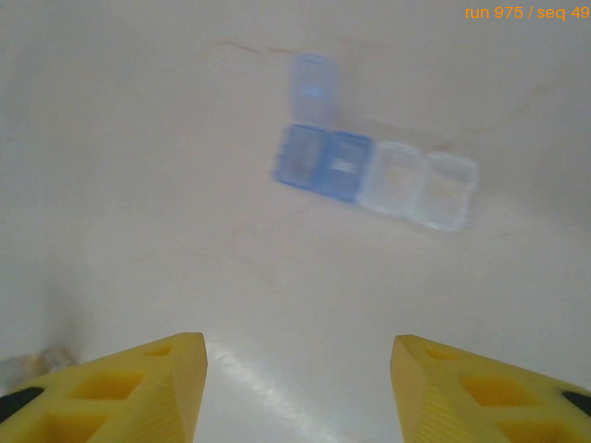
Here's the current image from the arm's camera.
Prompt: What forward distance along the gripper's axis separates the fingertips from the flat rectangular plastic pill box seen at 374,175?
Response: about 13.1 cm

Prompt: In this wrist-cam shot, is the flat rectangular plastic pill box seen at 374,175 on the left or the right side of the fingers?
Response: right

